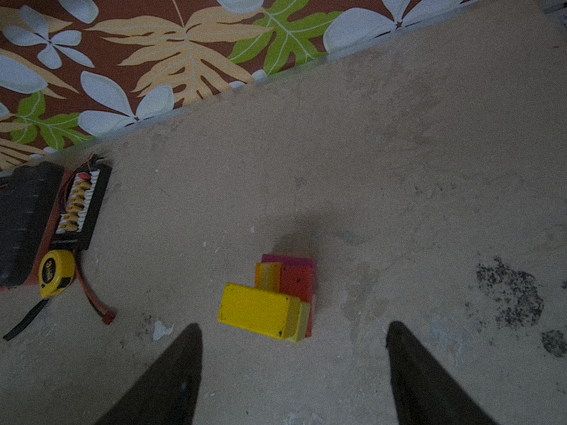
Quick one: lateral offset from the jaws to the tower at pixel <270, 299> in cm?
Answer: Left 1.5cm
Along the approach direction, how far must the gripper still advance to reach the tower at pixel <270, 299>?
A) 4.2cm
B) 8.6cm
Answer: B
